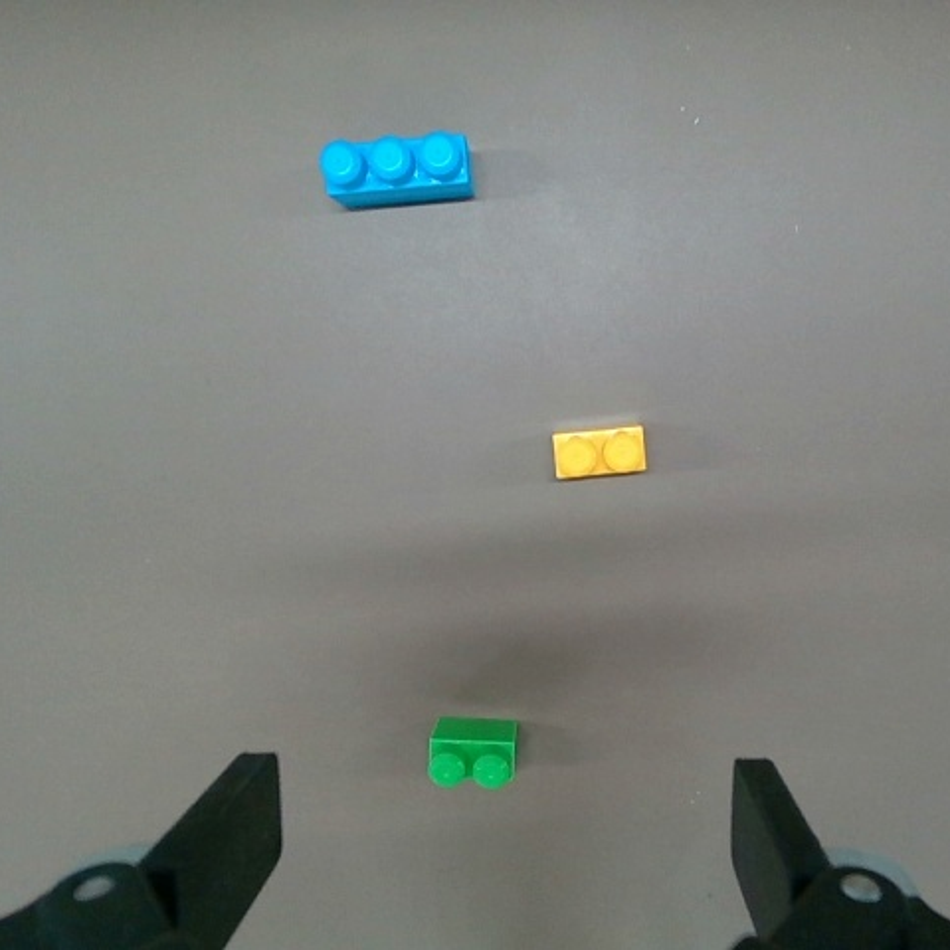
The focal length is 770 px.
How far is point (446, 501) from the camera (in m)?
0.571
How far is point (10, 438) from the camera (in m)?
0.562
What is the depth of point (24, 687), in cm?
59.1
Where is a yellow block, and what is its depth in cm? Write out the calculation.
Pixel: (594, 454)
Edge pixels: (554, 457), (644, 448)
Size in pixels = sqrt((644 - 554)^2 + (457 - 448)^2) = 90 px
Actual size ≈ 6.3 cm
Distance = focal length * actual size / size in pixels = 770 * 6.3 / 90 = 53.9 cm
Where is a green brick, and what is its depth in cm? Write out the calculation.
Pixel: (475, 751)
Edge pixels: (431, 751), (516, 755)
Size in pixels = sqrt((516 - 431)^2 + (755 - 751)^2) = 85 px
Actual size ≈ 6.2 cm
Distance = focal length * actual size / size in pixels = 770 * 6.2 / 85 = 56.2 cm
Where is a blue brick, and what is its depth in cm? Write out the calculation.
Pixel: (382, 173)
Edge pixels: (323, 177), (470, 163)
Size in pixels = sqrt((470 - 323)^2 + (177 - 163)^2) = 148 px
Actual size ≈ 9.5 cm
Distance = focal length * actual size / size in pixels = 770 * 9.5 / 148 = 49.4 cm
